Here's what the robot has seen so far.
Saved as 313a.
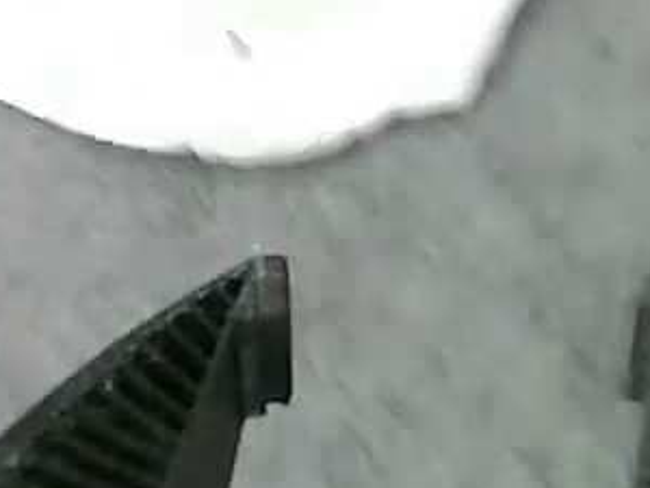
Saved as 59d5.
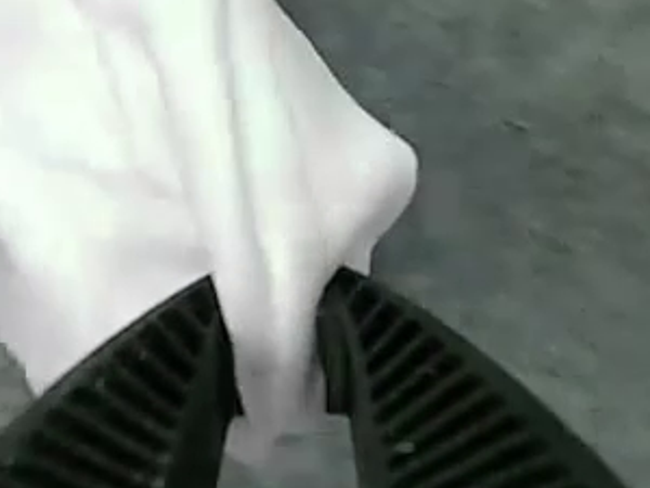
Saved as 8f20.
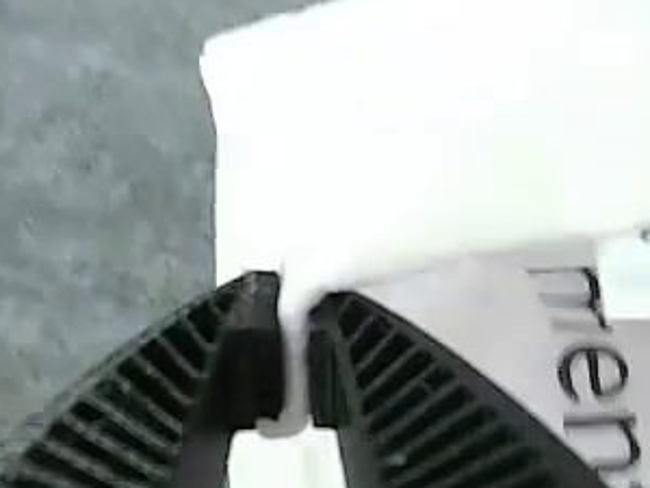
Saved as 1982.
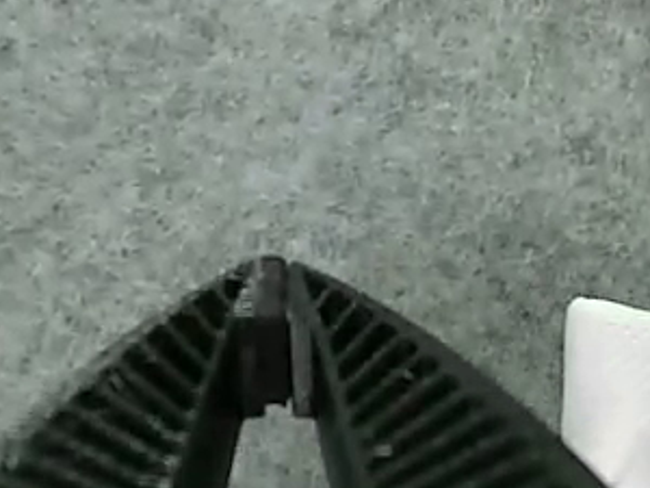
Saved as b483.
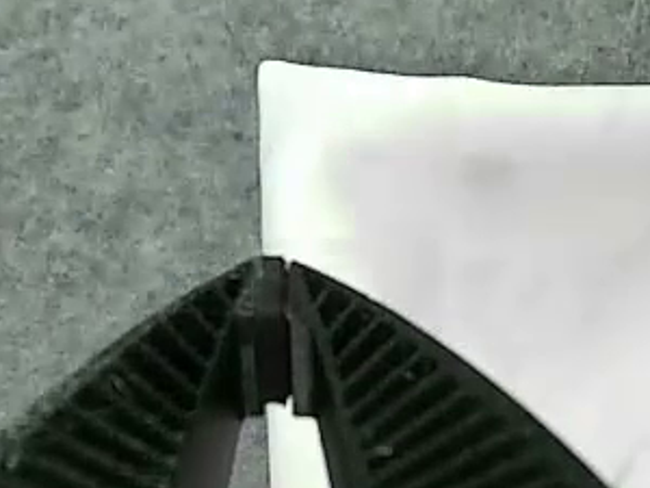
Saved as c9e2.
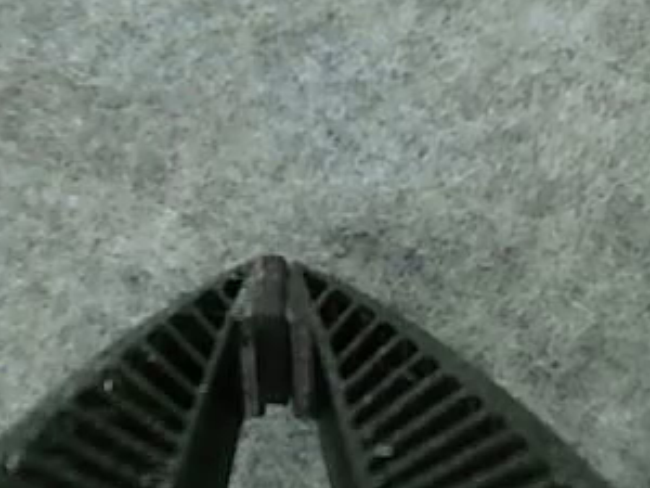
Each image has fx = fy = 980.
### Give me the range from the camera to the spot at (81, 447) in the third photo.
0.097 m.

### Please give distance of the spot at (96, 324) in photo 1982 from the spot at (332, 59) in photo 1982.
Straight line: 0.056 m.

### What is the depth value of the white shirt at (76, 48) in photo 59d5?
0.163 m.

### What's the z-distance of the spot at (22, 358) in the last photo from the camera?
It's roughly 0.143 m from the lens.

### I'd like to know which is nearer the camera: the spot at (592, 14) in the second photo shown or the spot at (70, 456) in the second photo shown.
The spot at (70, 456) in the second photo shown is in front.

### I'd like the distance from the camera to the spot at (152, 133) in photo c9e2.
I'd say 0.142 m.

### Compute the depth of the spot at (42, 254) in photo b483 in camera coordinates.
It's 0.202 m away.

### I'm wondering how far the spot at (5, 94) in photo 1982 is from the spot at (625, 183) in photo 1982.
approx 0.101 m

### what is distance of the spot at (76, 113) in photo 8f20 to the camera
It's roughly 0.210 m from the lens.

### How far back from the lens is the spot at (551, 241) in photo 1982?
Depth: 0.161 m.

